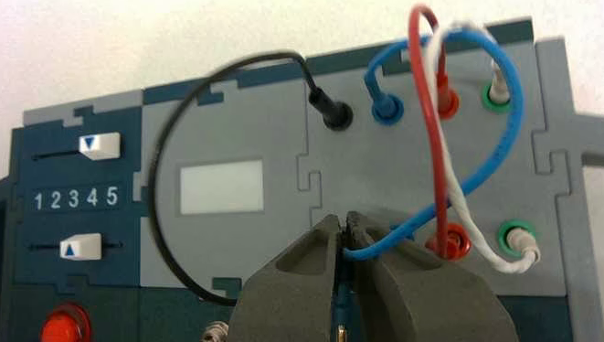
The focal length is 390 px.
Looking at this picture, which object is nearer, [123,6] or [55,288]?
[55,288]

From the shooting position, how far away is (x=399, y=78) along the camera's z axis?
0.561ft

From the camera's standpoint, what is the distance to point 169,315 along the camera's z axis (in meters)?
0.204

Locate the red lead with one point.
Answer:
[418, 61]

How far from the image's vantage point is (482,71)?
158 mm

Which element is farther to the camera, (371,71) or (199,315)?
(199,315)

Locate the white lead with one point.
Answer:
[458,199]

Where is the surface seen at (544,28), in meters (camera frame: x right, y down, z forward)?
(0.149, -0.087, 0.227)

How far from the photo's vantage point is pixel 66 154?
242 mm

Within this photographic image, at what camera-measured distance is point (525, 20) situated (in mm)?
156

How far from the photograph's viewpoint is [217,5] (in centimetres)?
31.7

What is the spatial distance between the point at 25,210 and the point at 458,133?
258 mm

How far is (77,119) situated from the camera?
0.241 m

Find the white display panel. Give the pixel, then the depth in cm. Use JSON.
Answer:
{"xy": [221, 186], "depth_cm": 20.0}

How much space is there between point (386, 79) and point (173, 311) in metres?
0.156

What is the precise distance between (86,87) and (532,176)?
0.370 m

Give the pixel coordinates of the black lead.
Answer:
[158,159]

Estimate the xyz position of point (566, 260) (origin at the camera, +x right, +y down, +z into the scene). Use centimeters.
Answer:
(9.9, 3.3, 14.1)

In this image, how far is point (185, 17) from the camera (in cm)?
32.9

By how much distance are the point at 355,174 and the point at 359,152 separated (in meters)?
0.010

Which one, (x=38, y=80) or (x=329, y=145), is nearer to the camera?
(x=329, y=145)
